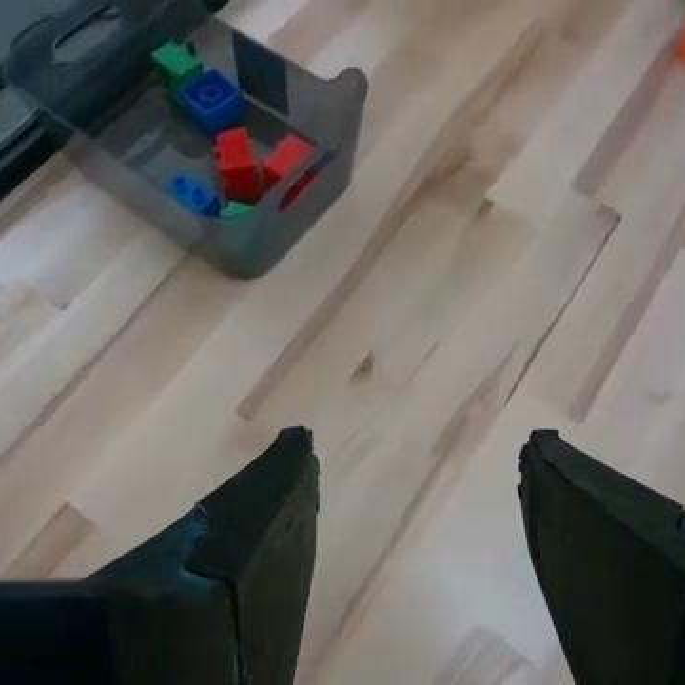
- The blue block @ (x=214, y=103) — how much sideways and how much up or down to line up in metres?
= left: 0.117; up: 0.070
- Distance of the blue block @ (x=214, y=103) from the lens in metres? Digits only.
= 0.431
